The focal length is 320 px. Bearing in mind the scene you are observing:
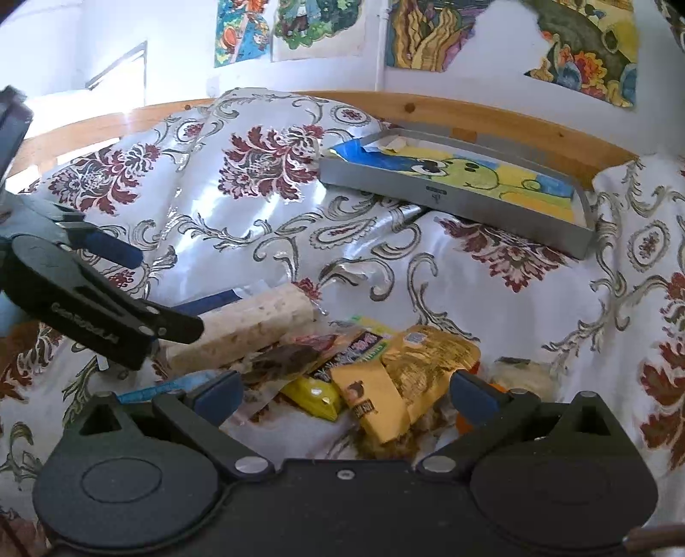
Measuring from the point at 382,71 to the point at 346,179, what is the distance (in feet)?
1.22

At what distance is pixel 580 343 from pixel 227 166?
454 mm

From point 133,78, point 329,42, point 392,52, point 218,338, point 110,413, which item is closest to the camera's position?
point 110,413

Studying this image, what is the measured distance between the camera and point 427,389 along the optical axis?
0.597ft

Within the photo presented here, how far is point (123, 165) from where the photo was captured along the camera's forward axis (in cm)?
36.4

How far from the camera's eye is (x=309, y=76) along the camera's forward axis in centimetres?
63.3

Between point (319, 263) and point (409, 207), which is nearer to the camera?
point (319, 263)

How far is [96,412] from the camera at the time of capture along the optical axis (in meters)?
0.06

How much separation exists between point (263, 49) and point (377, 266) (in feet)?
2.47

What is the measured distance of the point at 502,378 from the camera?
0.19m

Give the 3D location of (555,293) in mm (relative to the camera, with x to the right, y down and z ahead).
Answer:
(186, -2, 241)

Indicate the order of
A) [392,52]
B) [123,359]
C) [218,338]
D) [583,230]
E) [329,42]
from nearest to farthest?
1. [123,359]
2. [218,338]
3. [583,230]
4. [392,52]
5. [329,42]

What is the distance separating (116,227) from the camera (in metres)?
0.32

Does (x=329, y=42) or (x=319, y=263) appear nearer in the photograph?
(x=319, y=263)

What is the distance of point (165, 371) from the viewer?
19.1cm

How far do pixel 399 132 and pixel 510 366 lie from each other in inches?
19.76

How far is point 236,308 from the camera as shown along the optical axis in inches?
9.41

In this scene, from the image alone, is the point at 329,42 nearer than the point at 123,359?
No

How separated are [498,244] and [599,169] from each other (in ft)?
1.13

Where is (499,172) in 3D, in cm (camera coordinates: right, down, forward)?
(25.4, -20.4, 46.4)

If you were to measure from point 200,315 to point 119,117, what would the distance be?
527 mm

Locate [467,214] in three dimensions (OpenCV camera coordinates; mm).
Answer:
(132, -88, 326)

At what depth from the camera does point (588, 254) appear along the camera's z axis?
0.874 ft
